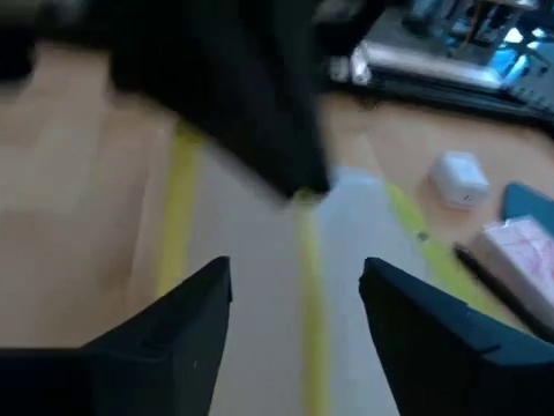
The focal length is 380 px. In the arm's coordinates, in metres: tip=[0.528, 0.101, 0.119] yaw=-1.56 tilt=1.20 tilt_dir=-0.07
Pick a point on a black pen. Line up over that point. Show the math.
Black pen: at (488, 279)
Where the gripper would land: (230, 415)
Offset right in the image ≈ 0.193 m
Offset up in the image ≈ 0.110 m
Image right, in the arm's axes = (cos(yaw), sin(yaw)) = (cos(-1.56), sin(-1.56)) = (0.011, -1.000)
Image up, in the arm's axes = (-sin(yaw), cos(yaw)) = (1.000, 0.011)
Move = offset right × image right + offset up × image up = 0.193 × (0.011, -1.000) + 0.110 × (1.000, 0.011) = (0.112, -0.192) m
New position = tip + move = (0.528, 0.101) + (0.112, -0.192) = (0.640, -0.091) m
Length of the move = √(0.112² + (-0.192)²) = 0.222 m
Already lined up (within 0.02 m)? 0.222 ≥ 0.02, so no
